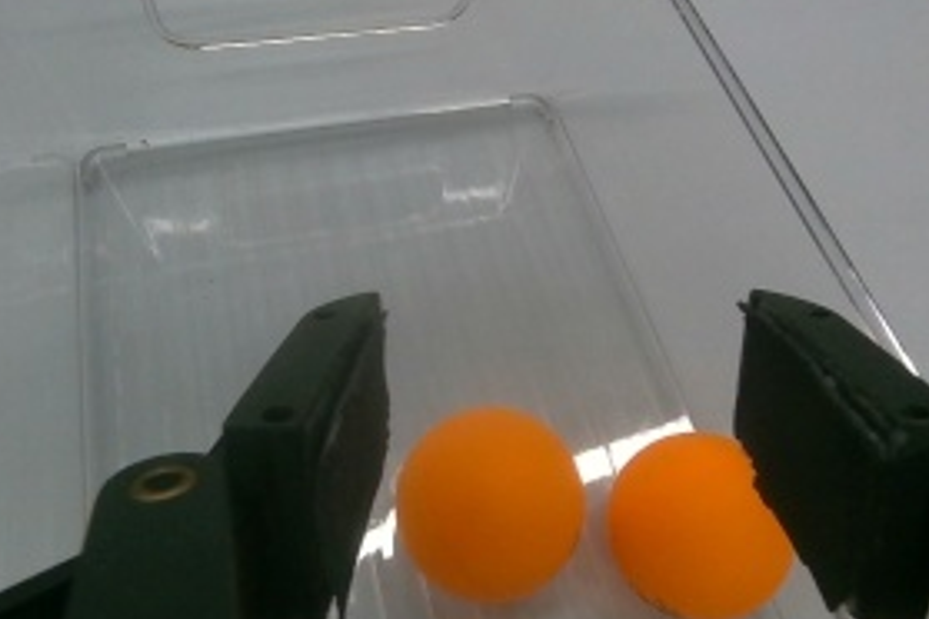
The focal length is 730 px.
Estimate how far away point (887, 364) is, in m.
0.08
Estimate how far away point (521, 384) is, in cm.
20.0
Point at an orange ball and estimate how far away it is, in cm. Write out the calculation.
Position in the image: (491, 497)
Opposite edges: (422, 572), (557, 438)
Span in the image = sqrt((557 - 422)**2 + (572 - 438)**2) = 190 px
Physical span ~ 4.1 cm
Depth = focal length * physical span / span in the image = 730 * 4.1 / 190 = 15.8 cm
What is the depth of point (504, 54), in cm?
26.2
